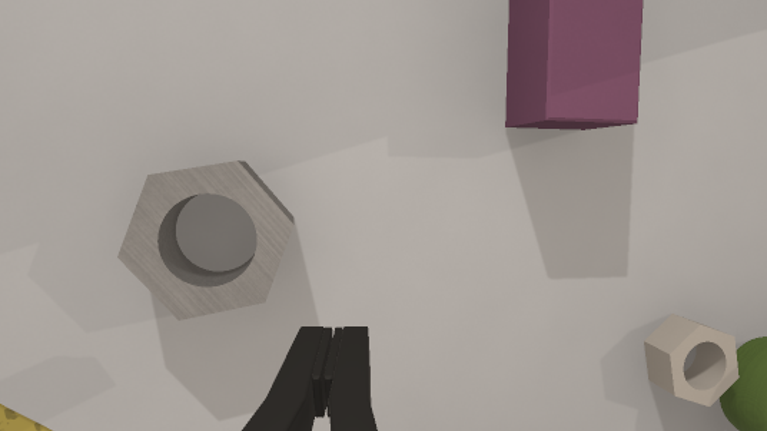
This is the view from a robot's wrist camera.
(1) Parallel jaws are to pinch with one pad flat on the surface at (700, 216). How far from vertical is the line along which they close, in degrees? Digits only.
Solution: 0
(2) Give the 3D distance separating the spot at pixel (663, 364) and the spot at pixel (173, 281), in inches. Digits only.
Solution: 6.3
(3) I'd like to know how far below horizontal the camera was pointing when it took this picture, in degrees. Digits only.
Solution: 79
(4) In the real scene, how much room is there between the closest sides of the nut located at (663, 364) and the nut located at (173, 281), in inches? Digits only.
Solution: 5.2
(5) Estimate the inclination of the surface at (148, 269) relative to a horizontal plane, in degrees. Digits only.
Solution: 0
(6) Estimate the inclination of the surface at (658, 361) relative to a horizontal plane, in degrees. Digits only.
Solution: 90
